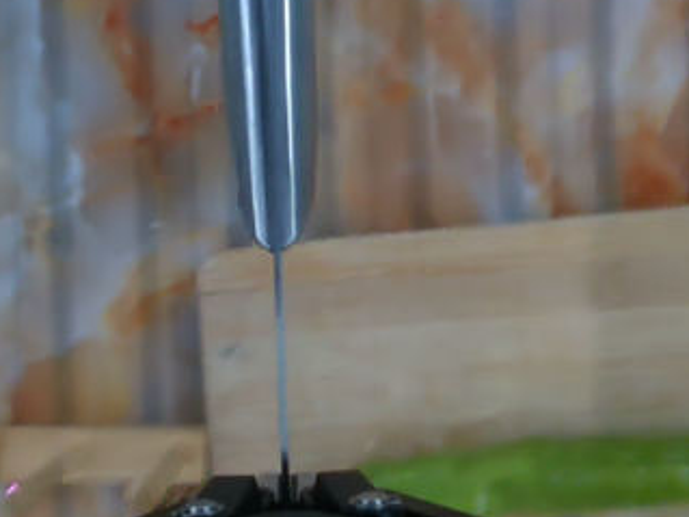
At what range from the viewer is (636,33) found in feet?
1.407

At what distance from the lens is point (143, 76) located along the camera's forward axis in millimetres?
430

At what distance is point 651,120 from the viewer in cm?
42.9

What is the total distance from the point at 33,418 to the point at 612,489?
0.807ft

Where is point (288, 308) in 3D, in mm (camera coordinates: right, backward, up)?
(-24, -413, -21)

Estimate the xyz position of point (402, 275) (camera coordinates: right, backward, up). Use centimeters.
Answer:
(2.5, -41.3, -0.7)

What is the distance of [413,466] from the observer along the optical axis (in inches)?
15.26

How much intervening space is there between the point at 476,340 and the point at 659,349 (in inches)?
2.95

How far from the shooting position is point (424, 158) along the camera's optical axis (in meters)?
0.430

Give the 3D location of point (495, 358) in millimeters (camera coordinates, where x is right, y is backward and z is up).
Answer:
(63, -413, -41)

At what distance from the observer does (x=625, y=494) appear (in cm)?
38.1

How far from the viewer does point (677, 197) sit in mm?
429

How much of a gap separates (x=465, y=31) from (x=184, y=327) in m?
0.180

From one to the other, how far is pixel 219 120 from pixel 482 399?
0.545 feet

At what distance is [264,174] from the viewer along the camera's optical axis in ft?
0.520

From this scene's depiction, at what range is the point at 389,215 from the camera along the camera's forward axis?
430 mm

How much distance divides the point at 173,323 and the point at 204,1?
0.144 metres

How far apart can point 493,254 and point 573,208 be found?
44mm
